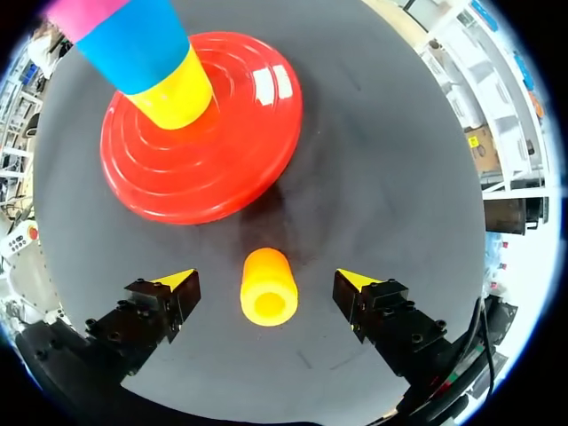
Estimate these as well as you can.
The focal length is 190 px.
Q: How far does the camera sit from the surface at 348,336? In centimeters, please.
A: about 13.5 centimeters
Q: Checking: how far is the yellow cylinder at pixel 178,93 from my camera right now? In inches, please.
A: about 3.1 inches
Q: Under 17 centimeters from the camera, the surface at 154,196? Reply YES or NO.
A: YES
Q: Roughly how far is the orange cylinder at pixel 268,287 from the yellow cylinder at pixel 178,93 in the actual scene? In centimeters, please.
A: about 10.9 centimeters
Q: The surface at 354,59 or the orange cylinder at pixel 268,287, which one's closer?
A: the orange cylinder at pixel 268,287
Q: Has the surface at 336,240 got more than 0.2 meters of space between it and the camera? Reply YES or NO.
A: NO
